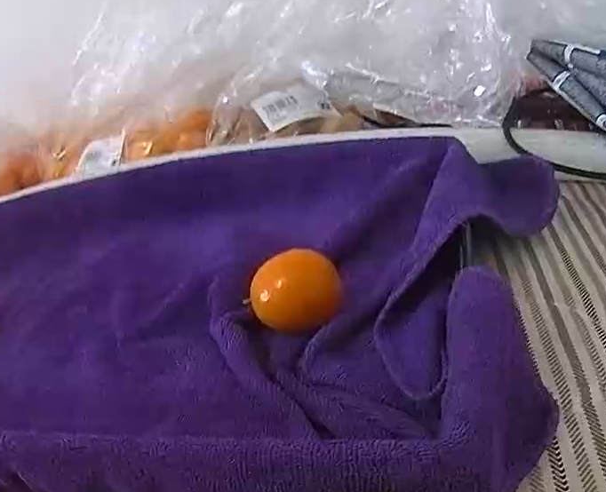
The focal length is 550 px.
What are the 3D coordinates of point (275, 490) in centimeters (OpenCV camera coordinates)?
(-0.8, 5.8, 12.2)

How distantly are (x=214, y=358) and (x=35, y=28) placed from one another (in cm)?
44.6

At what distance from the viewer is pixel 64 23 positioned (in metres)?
0.467

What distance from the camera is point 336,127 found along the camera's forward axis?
0.365 m

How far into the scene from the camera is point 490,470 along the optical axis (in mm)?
118

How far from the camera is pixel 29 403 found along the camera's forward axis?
20.7cm

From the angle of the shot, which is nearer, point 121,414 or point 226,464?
point 226,464

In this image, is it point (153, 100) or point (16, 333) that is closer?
point (16, 333)

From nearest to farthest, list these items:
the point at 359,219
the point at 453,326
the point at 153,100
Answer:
the point at 453,326 < the point at 359,219 < the point at 153,100

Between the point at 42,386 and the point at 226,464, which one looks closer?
the point at 226,464

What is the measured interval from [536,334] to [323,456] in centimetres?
11.1

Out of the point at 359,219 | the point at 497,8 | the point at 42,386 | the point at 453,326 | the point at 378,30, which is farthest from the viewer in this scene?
the point at 378,30

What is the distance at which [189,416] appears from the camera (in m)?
0.180

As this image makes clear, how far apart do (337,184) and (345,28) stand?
0.154m

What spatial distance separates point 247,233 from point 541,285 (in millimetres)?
143

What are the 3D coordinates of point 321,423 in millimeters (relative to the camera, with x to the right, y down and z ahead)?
(5, 55, 164)

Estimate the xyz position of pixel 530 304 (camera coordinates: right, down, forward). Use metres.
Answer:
(0.092, 0.021, 0.208)

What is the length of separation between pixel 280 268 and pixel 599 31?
0.222m

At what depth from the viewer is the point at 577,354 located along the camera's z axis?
6.99 inches

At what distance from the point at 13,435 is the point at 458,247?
16.7 cm

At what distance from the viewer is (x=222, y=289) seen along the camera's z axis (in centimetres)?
23.0

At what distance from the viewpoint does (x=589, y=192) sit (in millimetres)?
288

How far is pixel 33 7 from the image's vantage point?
0.461 meters
